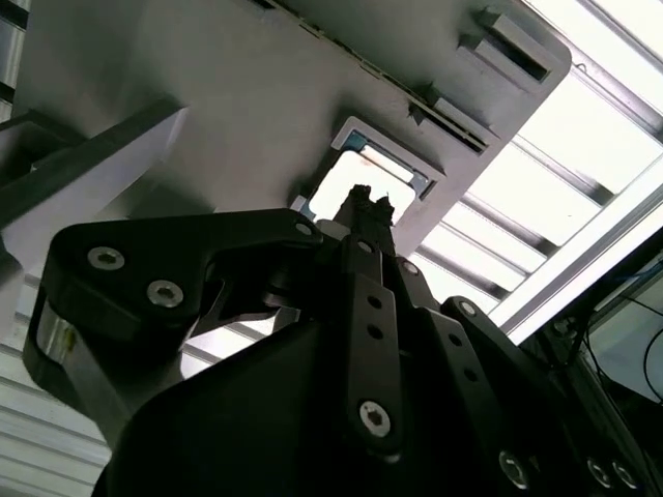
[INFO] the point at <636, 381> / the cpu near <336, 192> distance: 1512 millimetres.
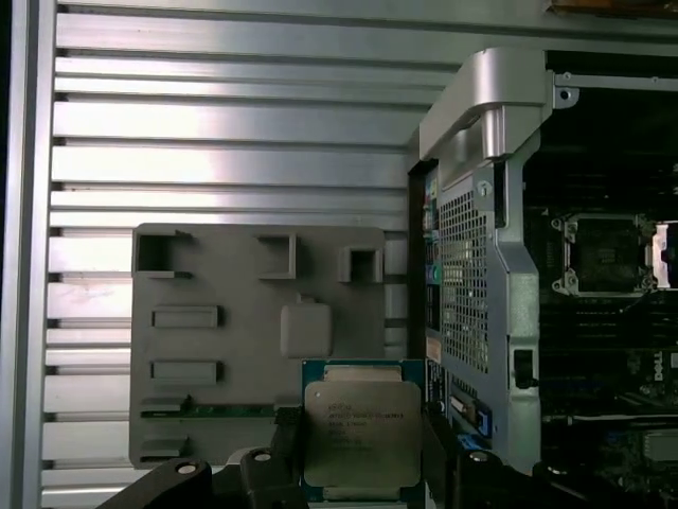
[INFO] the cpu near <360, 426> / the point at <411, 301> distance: 227 millimetres.
